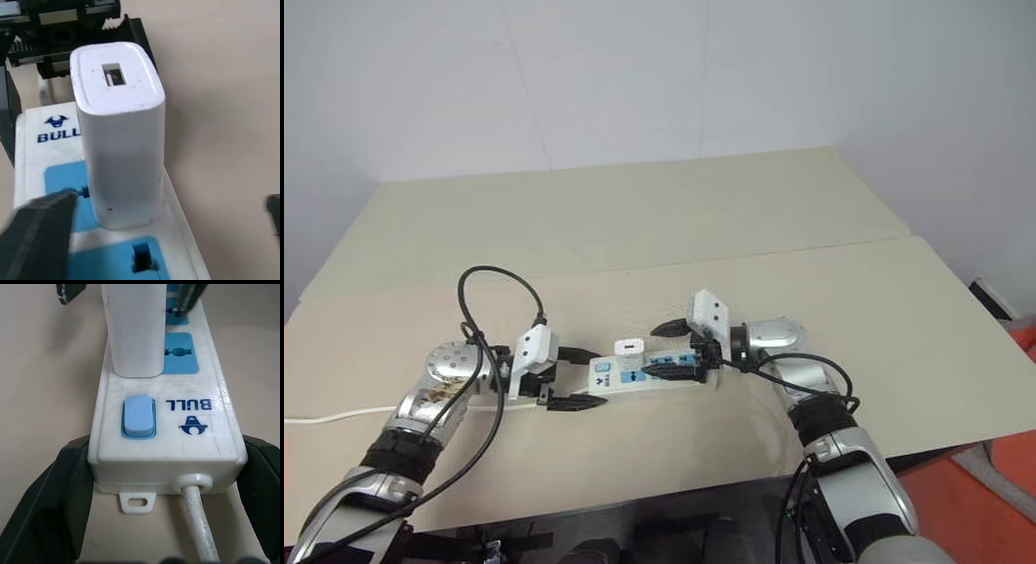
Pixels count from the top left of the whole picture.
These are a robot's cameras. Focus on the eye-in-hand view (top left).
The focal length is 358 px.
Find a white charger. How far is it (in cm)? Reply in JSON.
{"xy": [120, 141], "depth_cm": 9.9}
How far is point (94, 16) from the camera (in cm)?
18.1
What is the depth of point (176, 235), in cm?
11.7
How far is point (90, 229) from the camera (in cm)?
11.7
